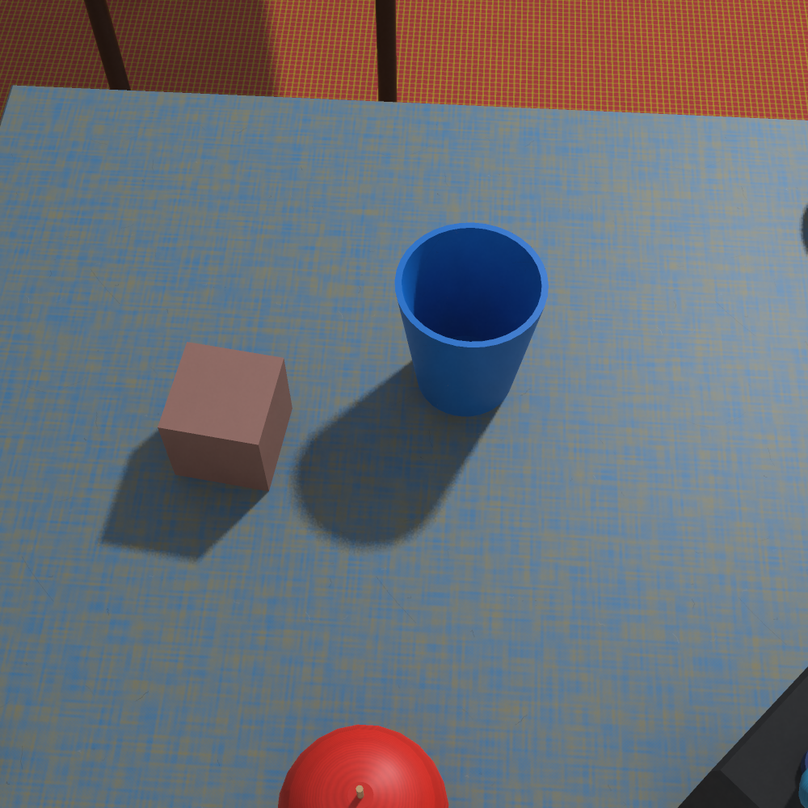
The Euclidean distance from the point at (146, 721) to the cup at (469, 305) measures 24 cm.
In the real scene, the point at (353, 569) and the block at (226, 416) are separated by 9 cm, point to point.
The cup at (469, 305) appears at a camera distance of 58 cm.
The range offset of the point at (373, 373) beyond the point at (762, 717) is 19 cm.
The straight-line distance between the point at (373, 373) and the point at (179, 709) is 19 cm.
